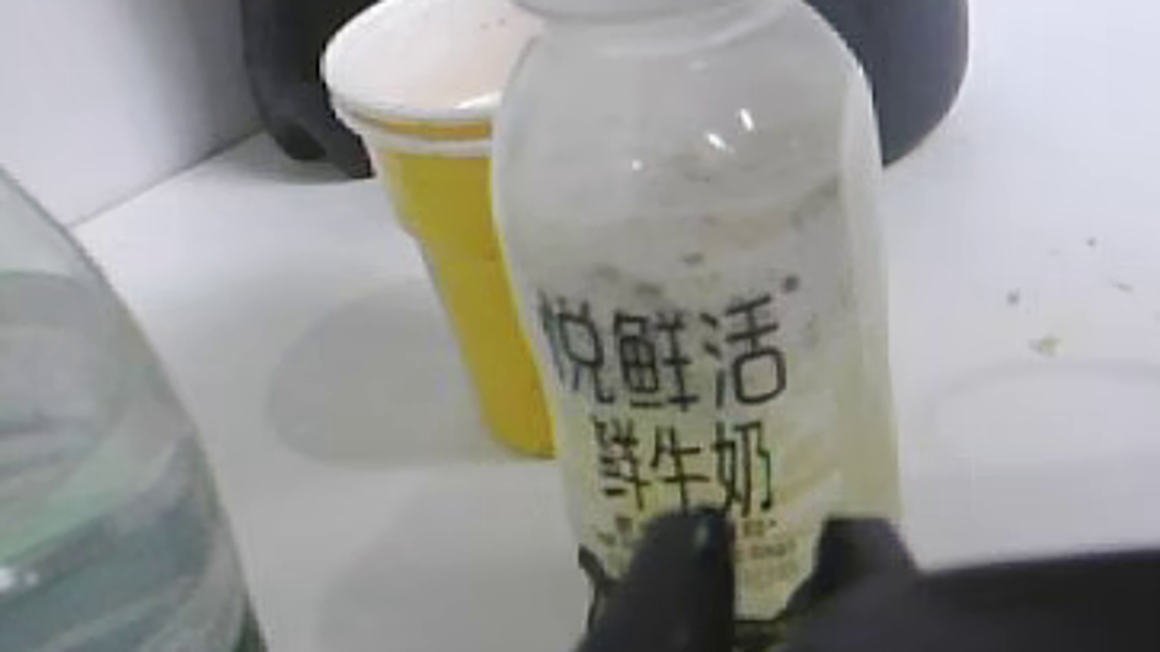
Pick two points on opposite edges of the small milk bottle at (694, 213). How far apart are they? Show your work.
Actual size ~ 5.2 cm
Opposite edges: (501, 225), (877, 203)
Size in the image = sqrt((877 - 501)**2 + (225 - 203)**2) = 377 px
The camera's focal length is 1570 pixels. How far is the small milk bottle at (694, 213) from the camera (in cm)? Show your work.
Distance from the camera = focal length * actual size / size in the image = 1570 * 5.2 / 377 = 21.7 cm
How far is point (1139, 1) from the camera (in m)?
0.49
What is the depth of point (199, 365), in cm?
37.2
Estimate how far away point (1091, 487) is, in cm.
29.8
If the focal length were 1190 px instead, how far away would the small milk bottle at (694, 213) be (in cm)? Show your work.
Distance from the camera = focal length * actual size / size in the image = 1190 * 5.2 / 377 = 16.4 cm
